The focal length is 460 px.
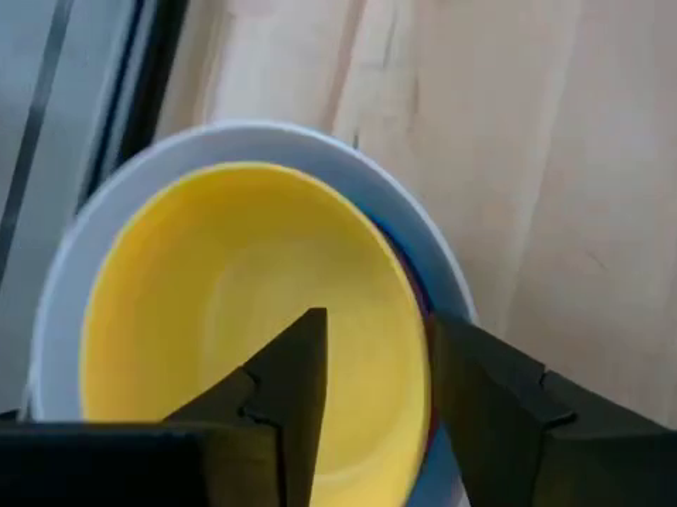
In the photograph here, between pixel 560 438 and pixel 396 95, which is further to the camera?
pixel 396 95

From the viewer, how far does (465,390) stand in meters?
0.083

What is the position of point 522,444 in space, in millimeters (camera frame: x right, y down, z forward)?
(26, 27, 64)

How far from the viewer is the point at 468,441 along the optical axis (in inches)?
3.26

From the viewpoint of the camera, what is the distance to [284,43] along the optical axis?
0.584 feet

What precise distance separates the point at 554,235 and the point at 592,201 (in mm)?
15

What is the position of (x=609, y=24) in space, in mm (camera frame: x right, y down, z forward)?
(83, -70, 139)

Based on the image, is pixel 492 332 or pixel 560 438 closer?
pixel 560 438

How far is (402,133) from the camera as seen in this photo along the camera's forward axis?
0.528 feet

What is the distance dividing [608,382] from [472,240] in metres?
0.059

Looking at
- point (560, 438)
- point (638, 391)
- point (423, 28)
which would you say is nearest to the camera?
point (560, 438)

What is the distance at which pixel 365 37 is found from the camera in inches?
6.56

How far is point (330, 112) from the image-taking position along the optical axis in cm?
17.1

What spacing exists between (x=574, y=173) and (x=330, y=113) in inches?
3.40

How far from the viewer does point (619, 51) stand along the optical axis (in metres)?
0.138

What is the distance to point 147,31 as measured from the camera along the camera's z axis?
188 mm

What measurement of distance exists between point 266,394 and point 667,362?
12.5 cm

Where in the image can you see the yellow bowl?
(239,304)
